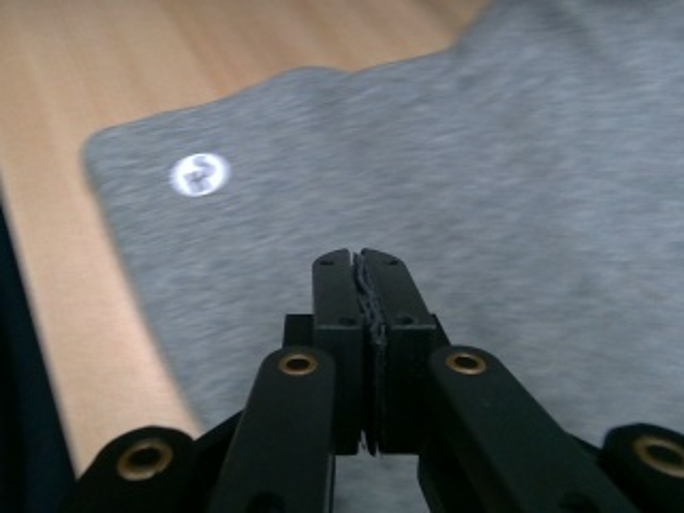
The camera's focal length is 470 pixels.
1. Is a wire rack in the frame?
Nope.
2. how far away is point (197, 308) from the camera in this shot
About 13.1 cm.
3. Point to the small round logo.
(197, 174)
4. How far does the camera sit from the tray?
I can't spot any tray.
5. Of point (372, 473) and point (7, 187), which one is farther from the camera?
Point (7, 187).
